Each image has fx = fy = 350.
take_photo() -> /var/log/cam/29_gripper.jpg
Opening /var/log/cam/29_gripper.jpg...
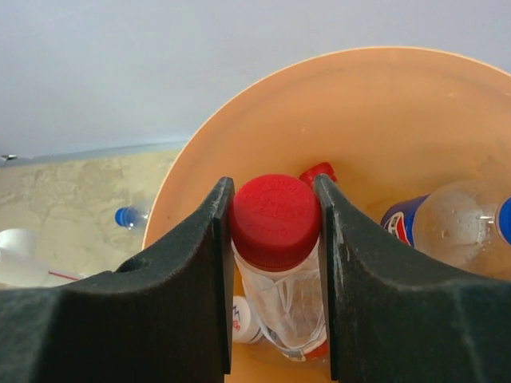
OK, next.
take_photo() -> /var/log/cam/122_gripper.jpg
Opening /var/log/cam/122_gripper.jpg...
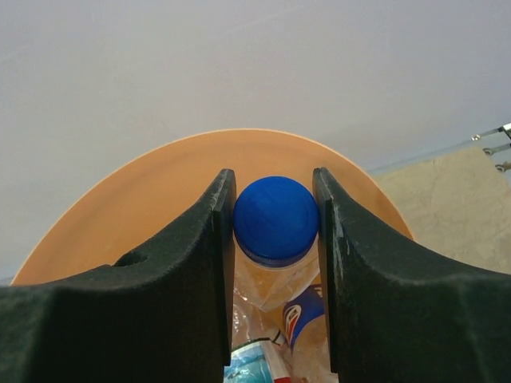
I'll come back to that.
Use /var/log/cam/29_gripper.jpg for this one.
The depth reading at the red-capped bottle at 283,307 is 5.6 in.
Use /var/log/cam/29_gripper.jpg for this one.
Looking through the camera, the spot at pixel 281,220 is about 4.5 in away.
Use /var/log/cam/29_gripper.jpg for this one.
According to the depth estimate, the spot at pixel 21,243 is 18.0 in from the camera.
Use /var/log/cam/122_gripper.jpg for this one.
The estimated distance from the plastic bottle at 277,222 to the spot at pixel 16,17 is 15.8 in.
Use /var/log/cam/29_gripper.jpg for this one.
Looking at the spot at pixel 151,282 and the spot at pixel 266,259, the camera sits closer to the spot at pixel 151,282.
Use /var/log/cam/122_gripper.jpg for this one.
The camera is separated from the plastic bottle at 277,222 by 4.8 in.
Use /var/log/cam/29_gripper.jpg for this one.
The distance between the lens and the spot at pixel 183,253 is 3.0 in.
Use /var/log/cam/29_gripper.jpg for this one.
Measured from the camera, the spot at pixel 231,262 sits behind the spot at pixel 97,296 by 3.0 in.
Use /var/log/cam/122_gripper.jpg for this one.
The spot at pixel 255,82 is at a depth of 17.5 in.
